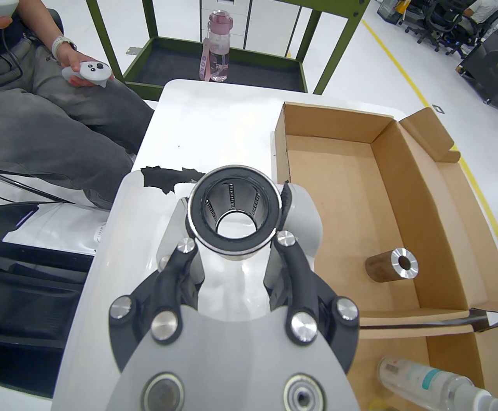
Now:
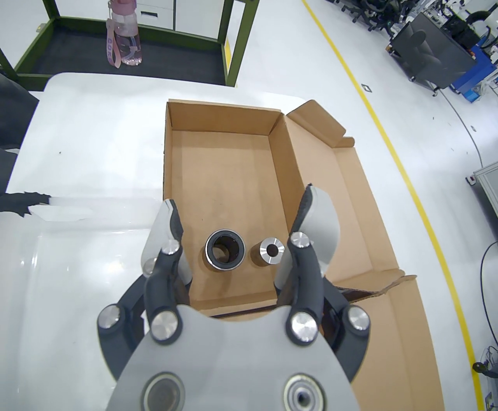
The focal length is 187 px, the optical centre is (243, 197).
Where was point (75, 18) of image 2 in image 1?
[171, 38]
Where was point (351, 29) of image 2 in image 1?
[417, 50]
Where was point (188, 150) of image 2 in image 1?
[293, 153]
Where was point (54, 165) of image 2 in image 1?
[173, 156]
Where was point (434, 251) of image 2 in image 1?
out of view
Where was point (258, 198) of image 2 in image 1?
[367, 207]
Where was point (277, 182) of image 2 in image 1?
[386, 193]
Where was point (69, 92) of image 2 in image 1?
[184, 95]
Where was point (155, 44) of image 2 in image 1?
[239, 63]
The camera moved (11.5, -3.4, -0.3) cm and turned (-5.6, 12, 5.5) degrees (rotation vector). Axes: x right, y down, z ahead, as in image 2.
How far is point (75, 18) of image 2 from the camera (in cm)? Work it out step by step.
Match in image 1: (171, 38)
Lens distortion: too large to triangulate
Depth ≈ 60.9 cm
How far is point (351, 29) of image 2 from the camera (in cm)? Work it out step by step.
Match in image 1: (417, 50)
Lens distortion: too large to triangulate
Depth ≈ 254.2 cm
